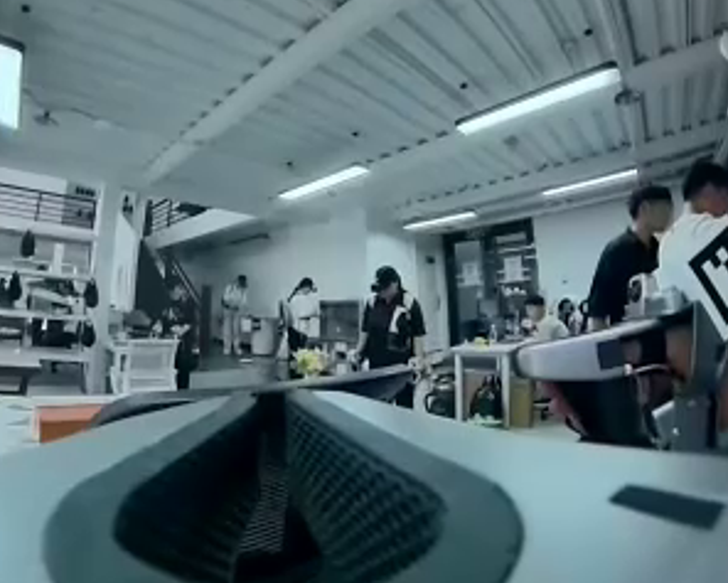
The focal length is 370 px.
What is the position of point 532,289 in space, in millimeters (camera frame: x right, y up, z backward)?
(2382, -24, -5368)

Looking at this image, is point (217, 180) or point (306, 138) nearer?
point (306, 138)

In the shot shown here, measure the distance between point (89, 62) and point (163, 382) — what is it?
277.1 cm

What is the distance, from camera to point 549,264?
5.37m

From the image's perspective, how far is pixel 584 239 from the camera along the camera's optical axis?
525.2cm

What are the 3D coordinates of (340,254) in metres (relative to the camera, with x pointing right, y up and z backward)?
(-0.302, 0.484, -4.997)

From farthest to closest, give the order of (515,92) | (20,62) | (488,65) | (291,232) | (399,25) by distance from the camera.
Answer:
1. (291,232)
2. (515,92)
3. (488,65)
4. (399,25)
5. (20,62)

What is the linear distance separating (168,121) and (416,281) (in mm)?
3900

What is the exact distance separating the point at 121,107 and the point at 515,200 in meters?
5.01

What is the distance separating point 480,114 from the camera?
2.56 metres

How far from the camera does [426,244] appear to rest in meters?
5.62

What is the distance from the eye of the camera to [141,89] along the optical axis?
7.414ft

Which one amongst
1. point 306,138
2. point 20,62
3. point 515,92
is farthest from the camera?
point 306,138

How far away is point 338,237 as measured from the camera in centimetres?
501.7

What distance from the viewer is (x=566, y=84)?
7.150 feet

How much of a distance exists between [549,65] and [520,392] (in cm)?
277.2

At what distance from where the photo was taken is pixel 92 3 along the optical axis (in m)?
1.30

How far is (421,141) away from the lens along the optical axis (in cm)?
373.9

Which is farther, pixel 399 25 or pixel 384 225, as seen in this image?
pixel 384 225

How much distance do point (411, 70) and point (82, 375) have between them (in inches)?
176.12

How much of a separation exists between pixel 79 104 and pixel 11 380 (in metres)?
2.47

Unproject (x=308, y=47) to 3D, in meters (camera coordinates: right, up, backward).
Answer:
(-0.278, 1.477, -1.938)
